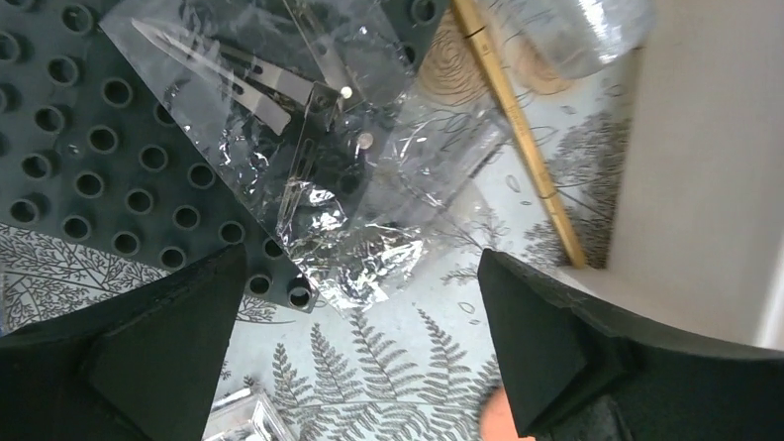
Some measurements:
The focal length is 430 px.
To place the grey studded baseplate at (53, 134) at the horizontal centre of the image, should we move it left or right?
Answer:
right
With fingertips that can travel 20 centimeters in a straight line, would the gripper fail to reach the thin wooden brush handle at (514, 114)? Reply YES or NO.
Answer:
NO
